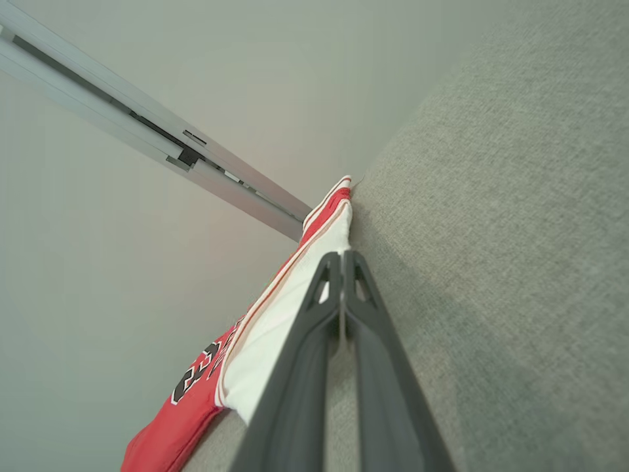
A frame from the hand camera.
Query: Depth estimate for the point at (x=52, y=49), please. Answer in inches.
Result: 16.1 inches.
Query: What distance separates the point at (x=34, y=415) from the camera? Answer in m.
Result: Roughly 0.692 metres.
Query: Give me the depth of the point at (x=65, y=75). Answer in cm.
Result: The camera is 42.7 centimetres from the point at (x=65, y=75).
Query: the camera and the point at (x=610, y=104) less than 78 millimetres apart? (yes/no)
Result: No.
